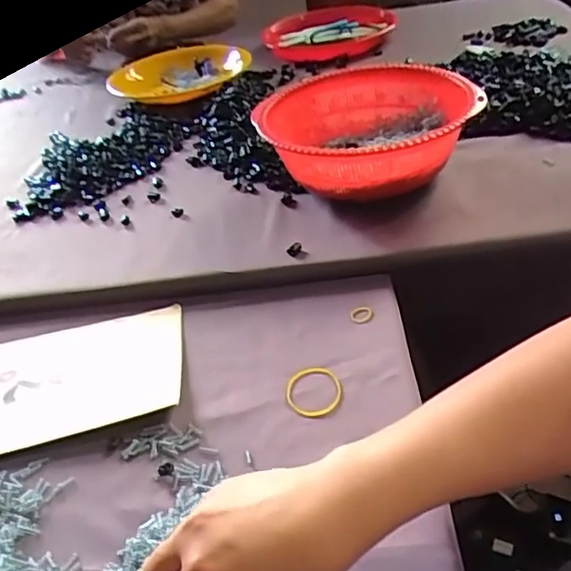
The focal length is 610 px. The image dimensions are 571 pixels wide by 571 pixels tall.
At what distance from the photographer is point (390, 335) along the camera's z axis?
1.730ft

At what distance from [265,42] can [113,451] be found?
33.78 inches

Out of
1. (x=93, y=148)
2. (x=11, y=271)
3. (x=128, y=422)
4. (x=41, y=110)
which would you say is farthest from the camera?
(x=41, y=110)

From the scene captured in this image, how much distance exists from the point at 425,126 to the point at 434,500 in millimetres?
505

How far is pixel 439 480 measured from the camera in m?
0.32

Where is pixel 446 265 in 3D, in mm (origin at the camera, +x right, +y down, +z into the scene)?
(156, -20, 591)

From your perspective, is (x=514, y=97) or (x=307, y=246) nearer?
(x=307, y=246)

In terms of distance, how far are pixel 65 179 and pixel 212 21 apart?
548mm

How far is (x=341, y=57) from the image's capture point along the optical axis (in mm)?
1030

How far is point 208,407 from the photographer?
493 mm

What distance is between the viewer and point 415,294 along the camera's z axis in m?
0.60

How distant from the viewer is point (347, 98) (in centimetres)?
78.2

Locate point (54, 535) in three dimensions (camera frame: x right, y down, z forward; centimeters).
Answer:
(-15.9, 17.2, 41.8)

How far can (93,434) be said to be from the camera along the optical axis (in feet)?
1.56

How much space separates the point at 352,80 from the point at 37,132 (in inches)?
20.59

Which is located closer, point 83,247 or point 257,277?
point 257,277

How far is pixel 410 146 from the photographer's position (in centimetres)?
57.8

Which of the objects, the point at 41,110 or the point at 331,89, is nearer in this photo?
the point at 331,89

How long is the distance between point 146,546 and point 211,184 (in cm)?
47.0

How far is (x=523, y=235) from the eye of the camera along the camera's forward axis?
1.938 feet

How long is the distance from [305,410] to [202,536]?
17.7 cm

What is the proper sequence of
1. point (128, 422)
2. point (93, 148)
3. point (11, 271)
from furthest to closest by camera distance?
point (93, 148) → point (11, 271) → point (128, 422)

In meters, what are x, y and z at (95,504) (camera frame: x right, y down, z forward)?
(-0.136, 0.157, 0.434)
